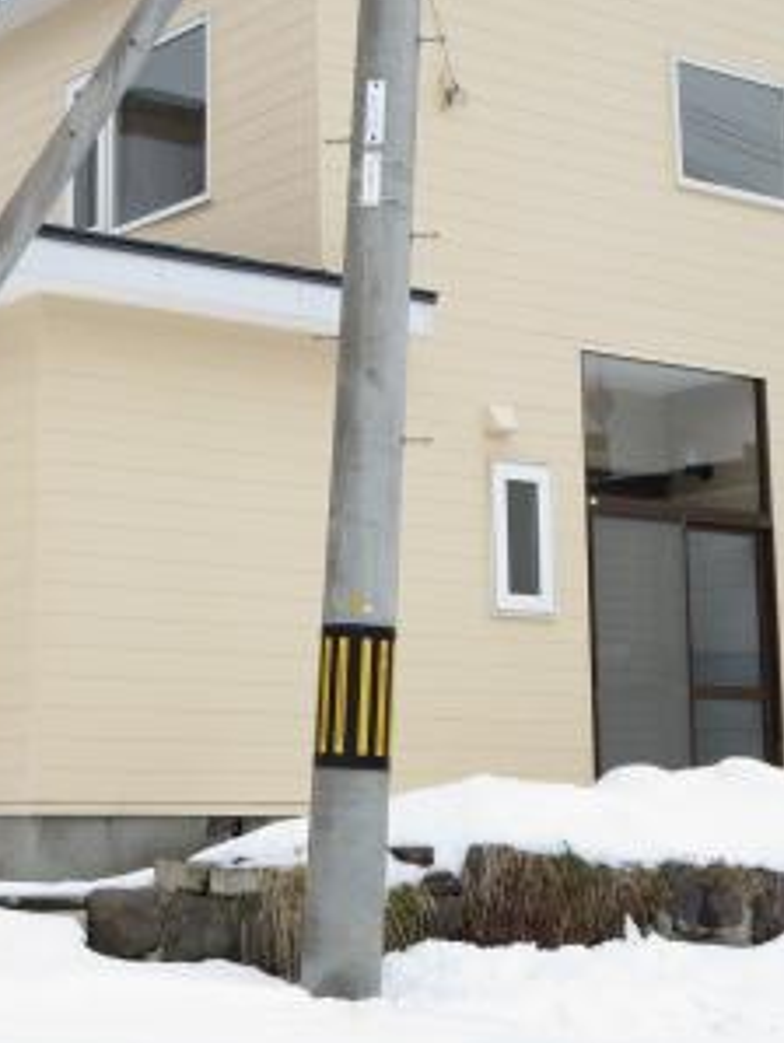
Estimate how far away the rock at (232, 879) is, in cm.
1071.9
